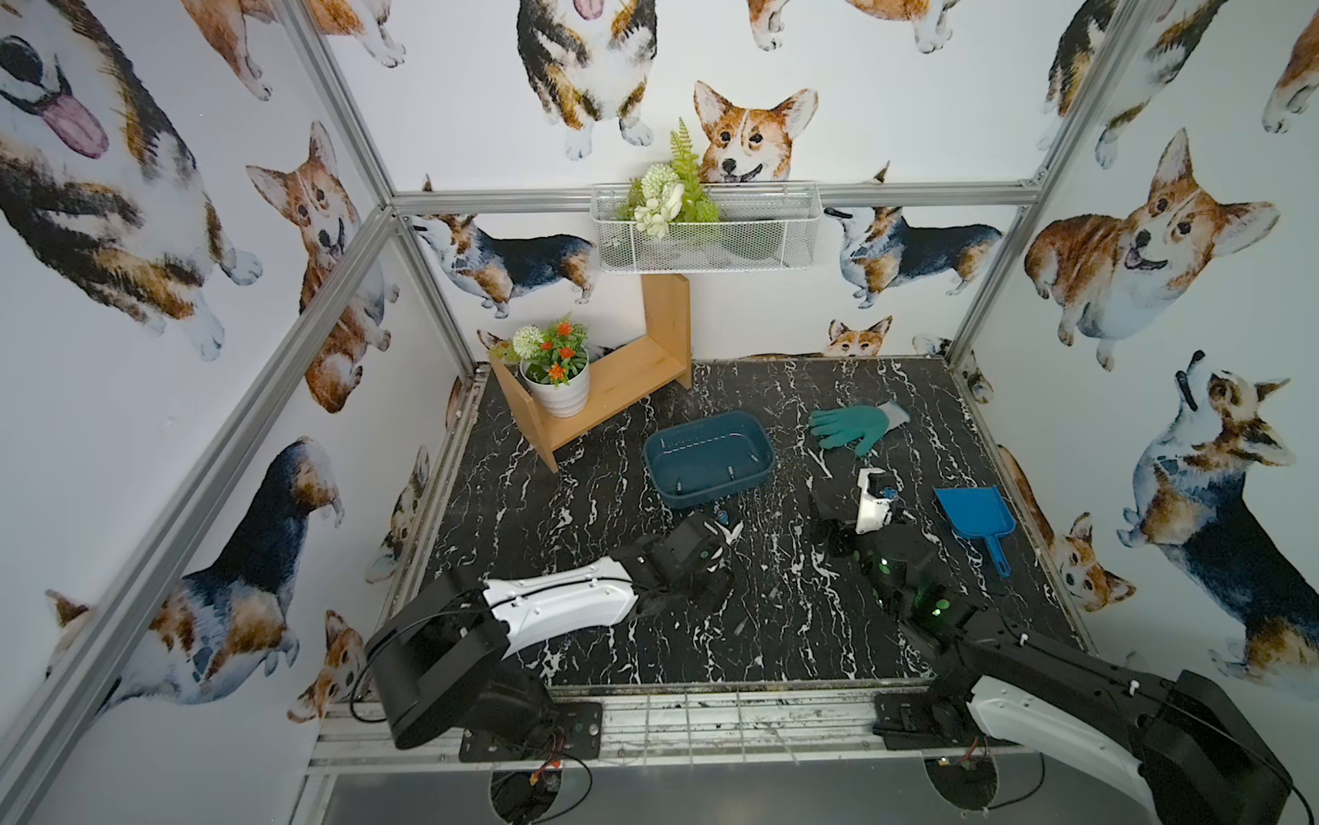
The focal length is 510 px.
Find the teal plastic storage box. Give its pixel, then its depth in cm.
(689, 460), 107.6 cm
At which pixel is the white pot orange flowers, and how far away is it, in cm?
(554, 366), 94.3 cm
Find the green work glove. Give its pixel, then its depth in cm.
(867, 425), 110.4 cm
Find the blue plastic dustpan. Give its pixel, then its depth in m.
(982, 511), 0.974 m
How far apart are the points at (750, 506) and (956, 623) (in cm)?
44.2
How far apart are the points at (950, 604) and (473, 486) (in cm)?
85.7
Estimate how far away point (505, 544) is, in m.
0.951
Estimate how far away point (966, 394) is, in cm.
124.5
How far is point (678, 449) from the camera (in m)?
1.081
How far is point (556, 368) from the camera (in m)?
0.943
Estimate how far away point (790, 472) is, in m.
1.045
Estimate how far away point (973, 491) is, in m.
1.012
